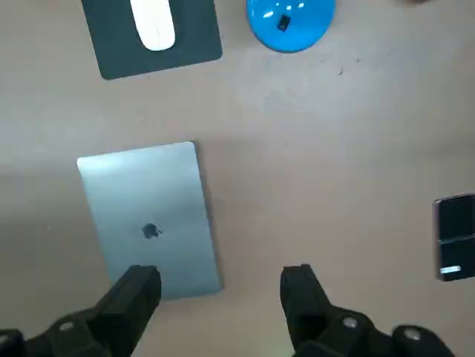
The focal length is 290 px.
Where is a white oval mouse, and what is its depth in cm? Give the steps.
Location: (154, 26)
Edge pixels: (135, 27), (172, 19)
Apparent size = sqrt((172 - 135)^2 + (27 - 19)^2) = 38 px
Actual size: about 5.9 cm
Depth = focal length * actual size / apparent size = 290 * 5.9 / 38 = 45.0 cm
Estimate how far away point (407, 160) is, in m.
0.513
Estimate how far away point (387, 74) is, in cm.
48.1
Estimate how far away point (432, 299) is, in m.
0.576
